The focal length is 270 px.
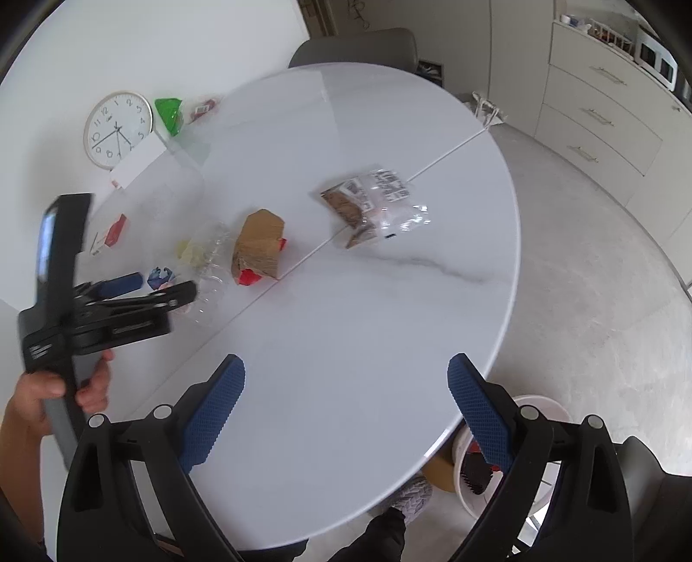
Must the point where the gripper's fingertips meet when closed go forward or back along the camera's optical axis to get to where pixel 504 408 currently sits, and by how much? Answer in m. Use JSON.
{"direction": "back", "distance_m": 0.058}

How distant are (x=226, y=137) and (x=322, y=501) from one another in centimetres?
69.1

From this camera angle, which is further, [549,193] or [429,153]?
[549,193]

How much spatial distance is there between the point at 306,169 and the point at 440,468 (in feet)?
2.338

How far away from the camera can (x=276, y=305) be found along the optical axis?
28.5 centimetres

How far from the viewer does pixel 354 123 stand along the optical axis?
0.415 metres

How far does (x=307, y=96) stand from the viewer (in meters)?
0.519

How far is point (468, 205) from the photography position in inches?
11.40

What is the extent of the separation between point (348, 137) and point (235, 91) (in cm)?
66.4

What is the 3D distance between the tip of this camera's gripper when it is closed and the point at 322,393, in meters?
0.124

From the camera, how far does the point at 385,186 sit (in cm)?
27.5

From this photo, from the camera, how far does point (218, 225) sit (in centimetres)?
36.7

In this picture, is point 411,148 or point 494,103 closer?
point 411,148

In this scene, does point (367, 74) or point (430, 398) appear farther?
point (367, 74)

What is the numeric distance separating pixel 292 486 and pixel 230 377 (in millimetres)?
182

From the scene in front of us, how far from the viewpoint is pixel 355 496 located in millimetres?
183

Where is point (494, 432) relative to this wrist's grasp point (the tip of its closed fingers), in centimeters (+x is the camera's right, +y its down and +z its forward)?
(4.8, 1.2, -6.1)

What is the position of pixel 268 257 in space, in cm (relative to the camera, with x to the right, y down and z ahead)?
(-8.1, -2.9, 27.1)

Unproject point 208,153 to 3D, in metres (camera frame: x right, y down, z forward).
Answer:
(-0.313, -0.302, 0.499)

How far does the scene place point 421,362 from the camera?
22.8 cm

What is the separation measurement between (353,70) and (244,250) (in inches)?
25.29

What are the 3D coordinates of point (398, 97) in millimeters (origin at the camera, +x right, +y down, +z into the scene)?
(108, -380, 437)

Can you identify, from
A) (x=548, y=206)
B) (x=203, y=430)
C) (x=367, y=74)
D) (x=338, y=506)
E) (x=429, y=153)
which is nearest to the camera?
(x=203, y=430)

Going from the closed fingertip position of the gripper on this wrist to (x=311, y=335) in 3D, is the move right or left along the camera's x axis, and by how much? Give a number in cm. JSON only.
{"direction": "left", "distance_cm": 3.5}

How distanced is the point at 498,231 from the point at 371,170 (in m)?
0.189

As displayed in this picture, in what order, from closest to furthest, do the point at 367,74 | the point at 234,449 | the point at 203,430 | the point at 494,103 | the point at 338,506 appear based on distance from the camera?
the point at 203,430 → the point at 338,506 → the point at 234,449 → the point at 367,74 → the point at 494,103

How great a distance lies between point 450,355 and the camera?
0.224m
